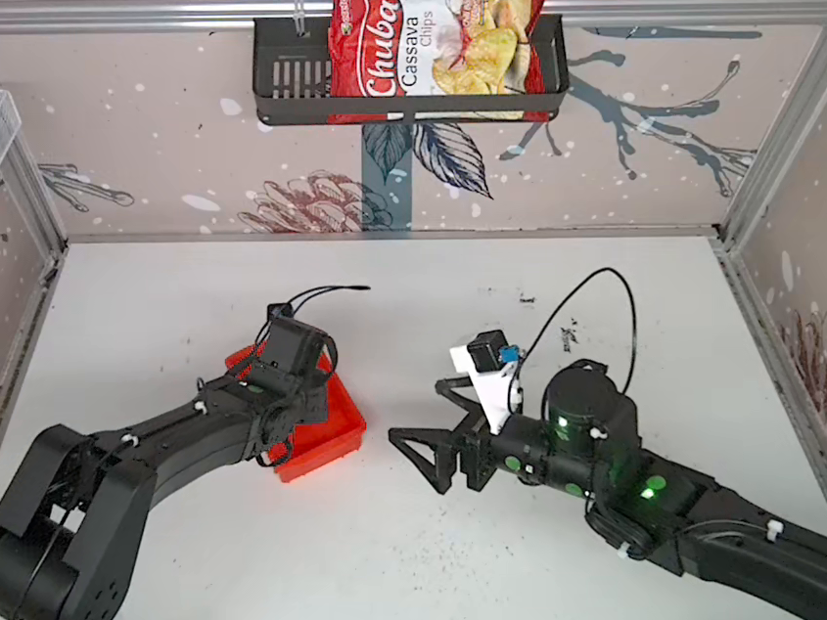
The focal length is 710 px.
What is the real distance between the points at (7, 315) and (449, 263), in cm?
73.3
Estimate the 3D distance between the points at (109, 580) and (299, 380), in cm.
32.1
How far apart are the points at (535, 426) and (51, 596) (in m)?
0.427
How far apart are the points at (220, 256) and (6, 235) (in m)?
0.342
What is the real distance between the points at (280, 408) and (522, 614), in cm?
40.2
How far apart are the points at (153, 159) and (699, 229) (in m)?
0.963
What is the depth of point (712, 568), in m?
0.550
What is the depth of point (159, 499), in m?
0.537
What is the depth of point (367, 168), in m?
1.185
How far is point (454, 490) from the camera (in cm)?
69.1
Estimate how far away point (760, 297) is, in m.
1.196
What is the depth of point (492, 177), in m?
1.201
